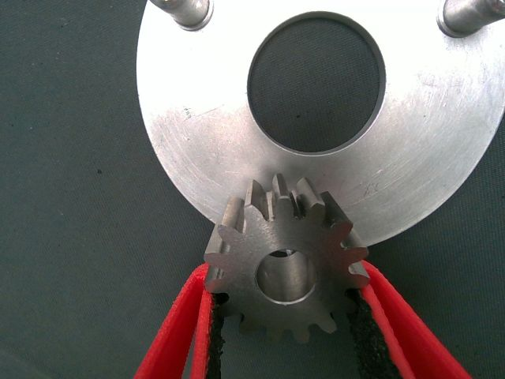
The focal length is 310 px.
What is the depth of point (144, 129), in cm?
13.1
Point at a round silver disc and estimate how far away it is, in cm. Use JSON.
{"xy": [430, 128], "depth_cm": 11.7}
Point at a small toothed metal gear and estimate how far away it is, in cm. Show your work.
Location: (282, 260)
Edges: (241, 326), (329, 195)
Size in the image = sqrt((329 - 241)^2 + (326 - 195)^2) = 158 px
True size: about 4.3 cm
Depth = focal length * true size / size in the image = 310 * 4.3 / 158 = 8.4 cm
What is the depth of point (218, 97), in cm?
12.0
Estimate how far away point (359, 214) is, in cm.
12.9
